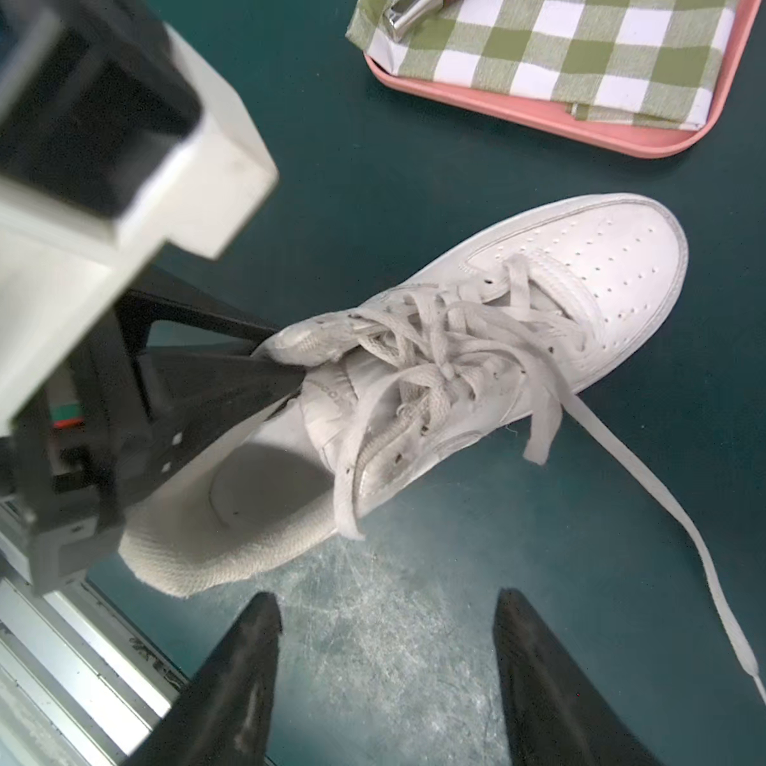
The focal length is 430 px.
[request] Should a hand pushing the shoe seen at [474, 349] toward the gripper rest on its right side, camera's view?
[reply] yes
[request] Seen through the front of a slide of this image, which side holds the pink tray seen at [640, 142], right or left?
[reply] right
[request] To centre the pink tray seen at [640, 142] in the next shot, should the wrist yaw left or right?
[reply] right
